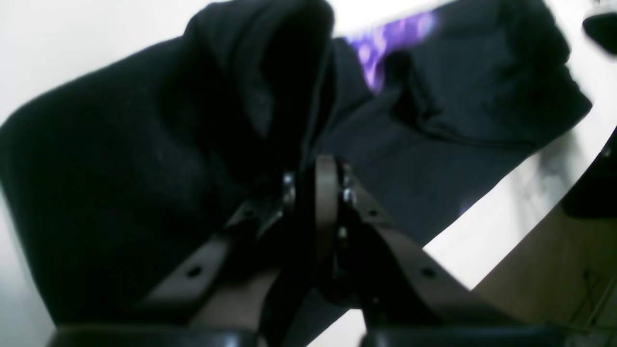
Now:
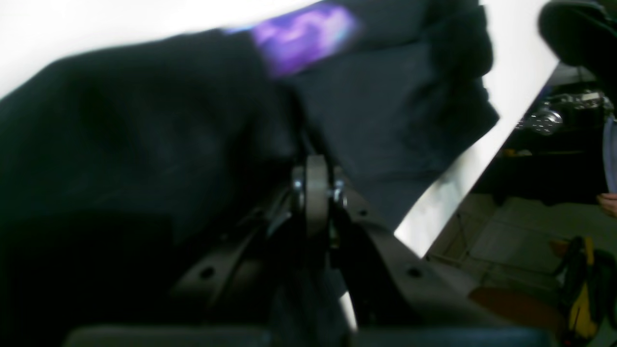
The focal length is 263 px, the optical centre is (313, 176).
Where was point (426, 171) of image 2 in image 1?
[522, 141]
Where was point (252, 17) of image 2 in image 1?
[373, 20]
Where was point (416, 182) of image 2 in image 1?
[512, 151]
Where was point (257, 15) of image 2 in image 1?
[376, 19]
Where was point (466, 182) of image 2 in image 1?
[573, 168]
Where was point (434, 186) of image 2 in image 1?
[532, 163]
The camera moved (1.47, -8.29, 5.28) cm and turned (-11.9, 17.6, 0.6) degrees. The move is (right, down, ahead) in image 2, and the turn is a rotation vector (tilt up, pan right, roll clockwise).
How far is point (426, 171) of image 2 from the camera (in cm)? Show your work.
Same point in image 1: (522, 141)
Lens distortion: small
Corrected for the turn = (522, 141) rotated by (11.9, -17.6, -0.6) degrees = (419, 92)
Parallax in y = 92 - 171 = -79 px
Pixels from centre = 92 - 176 = -84 px
Depth = (focal length * move down - pixels from centre * move ahead) / parallax = (263 * (-8.29) - (-84) * 5.28) / (-79) = (-2180.27 - (-443.52)) / (-79) = -1736.75 / (-79) = 22.0 cm
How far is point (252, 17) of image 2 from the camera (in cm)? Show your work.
Same point in image 1: (373, 20)
Lens distortion: small
Corrected for the turn = (373, 20) rotated by (11.9, -17.6, -0.6) degrees = (292, -61)
Parallax in y = -61 - 17 = -78 px
Pixels from centre = -61 - 176 = -237 px
Depth = (focal length * move down - pixels from centre * move ahead) / parallax = (263 * (-8.29) - (-237) * 5.28) / (-78) = (-2180.27 - (-1251.36)) / (-78) = -928.91 / (-78) = 11.9 cm
